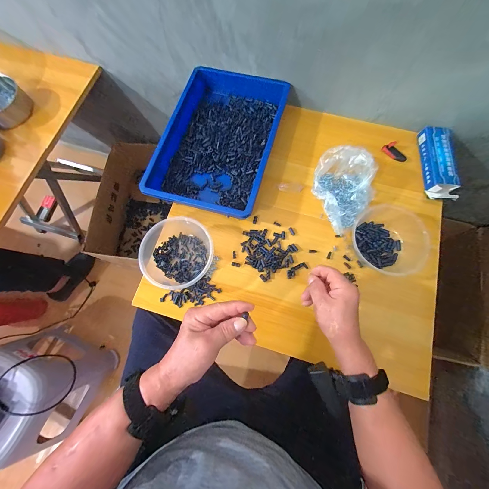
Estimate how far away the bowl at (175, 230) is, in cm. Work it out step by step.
Edges: (138, 253), (213, 253)
True size across the line of sight ≈ 15.5 cm
Apparent size = 213 − 138 = 75 px
Focal length ≈ 230 px
Depth = focal length × true size / apparent size = 230 × 15.5 / 75 = 47.5 cm
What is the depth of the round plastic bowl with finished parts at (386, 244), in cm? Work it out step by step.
Edges: (351, 240), (429, 240)
True size across the line of sight ≈ 16.1 cm
Apparent size = 429 − 351 = 78 px
Depth = focal length × true size / apparent size = 230 × 16.1 / 78 = 47.5 cm
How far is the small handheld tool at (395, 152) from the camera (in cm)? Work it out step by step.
Edges: (389, 142), (403, 162)
True size across the line of sight ≈ 5.7 cm
Apparent size = √((403 − 389)² + (162 − 142)²) = 24 px
Depth = focal length × true size / apparent size = 230 × 5.7 / 24 = 54.6 cm
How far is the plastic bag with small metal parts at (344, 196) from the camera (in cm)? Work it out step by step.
Edges: (341, 145), (341, 236)
True size across the line of sight ≈ 19.6 cm
Apparent size = 236 − 145 = 91 px
Depth = focal length × true size / apparent size = 230 × 19.6 / 91 = 49.5 cm
